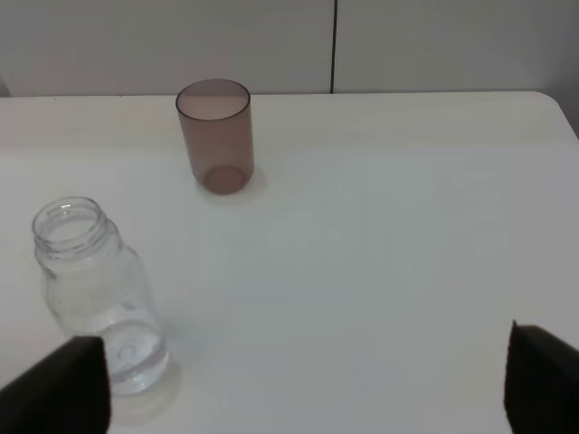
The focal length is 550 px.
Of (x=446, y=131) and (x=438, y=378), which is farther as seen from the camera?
(x=446, y=131)

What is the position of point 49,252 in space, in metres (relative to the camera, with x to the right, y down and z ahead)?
(-0.133, 0.019, 0.306)

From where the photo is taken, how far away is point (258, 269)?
1.659ft

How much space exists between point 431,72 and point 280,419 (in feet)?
1.60

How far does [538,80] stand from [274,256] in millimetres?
442

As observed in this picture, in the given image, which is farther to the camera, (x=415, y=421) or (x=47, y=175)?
(x=47, y=175)

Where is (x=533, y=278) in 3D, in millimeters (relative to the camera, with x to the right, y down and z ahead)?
(215, 54, 495)

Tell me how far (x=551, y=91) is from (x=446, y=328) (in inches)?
16.83

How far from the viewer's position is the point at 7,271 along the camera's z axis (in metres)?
0.51

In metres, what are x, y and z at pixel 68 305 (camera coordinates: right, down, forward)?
(-0.130, 0.051, 0.323)

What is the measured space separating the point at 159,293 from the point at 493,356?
281mm

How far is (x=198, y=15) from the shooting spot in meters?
0.65

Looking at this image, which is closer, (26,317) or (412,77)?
(26,317)

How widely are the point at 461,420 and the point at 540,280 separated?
16.5 centimetres

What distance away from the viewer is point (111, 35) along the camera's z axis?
668 millimetres

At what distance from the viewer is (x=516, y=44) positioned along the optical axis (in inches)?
26.66

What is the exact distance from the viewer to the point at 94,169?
0.61 m

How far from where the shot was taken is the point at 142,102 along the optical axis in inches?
27.71

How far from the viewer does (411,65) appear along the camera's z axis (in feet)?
2.28

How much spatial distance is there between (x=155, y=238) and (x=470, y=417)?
1.040ft

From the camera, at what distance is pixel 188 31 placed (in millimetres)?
666
